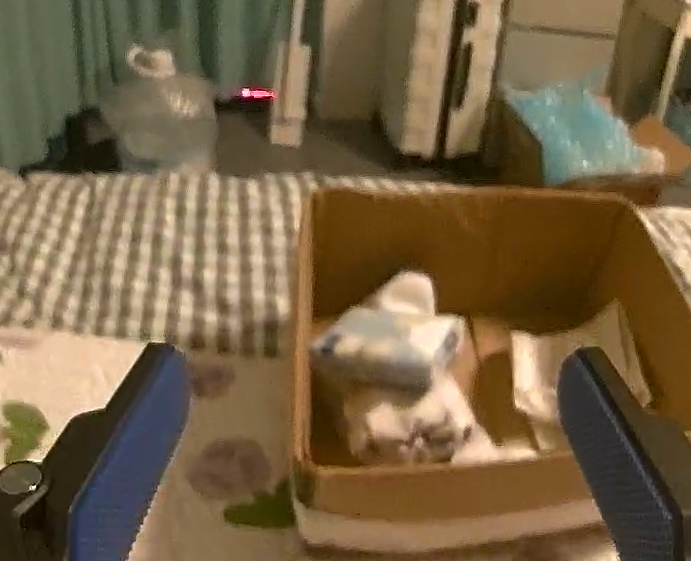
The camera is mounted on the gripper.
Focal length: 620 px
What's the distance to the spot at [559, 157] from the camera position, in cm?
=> 148.1 cm
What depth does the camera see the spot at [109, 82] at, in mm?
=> 2088 mm
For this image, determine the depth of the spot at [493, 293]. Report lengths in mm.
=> 428 mm
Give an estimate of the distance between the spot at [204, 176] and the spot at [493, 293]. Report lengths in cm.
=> 28.4 cm
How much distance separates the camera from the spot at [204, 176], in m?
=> 0.551 m
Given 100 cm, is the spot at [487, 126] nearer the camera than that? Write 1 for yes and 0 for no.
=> 0
